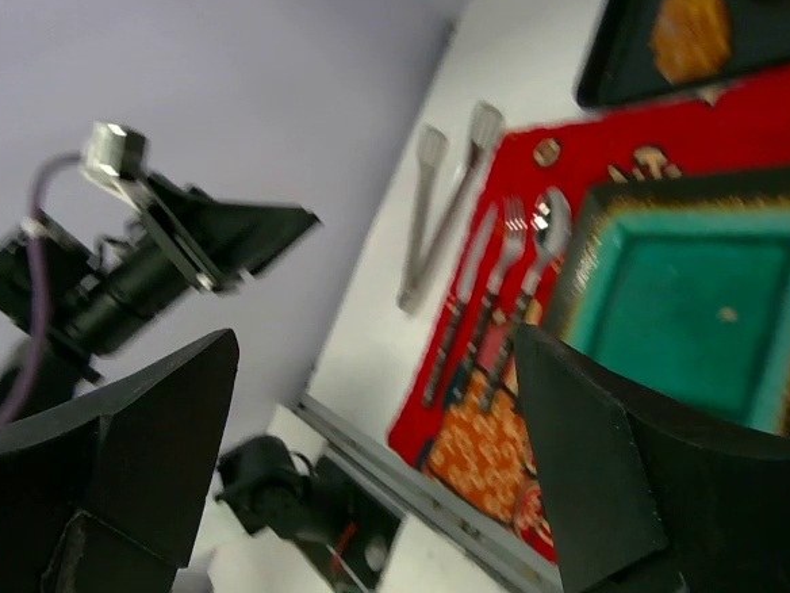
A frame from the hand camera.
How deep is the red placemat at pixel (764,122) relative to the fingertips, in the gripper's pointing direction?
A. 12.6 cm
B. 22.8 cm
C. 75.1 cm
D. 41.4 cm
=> B
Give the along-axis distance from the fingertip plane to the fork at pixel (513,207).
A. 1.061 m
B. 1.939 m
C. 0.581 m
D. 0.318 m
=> D
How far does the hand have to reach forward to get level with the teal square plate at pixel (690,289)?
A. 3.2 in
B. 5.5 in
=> B
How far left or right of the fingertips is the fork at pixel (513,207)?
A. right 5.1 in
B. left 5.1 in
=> A
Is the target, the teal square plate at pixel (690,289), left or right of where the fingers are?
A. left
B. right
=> B
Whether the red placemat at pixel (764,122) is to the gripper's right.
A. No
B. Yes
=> B
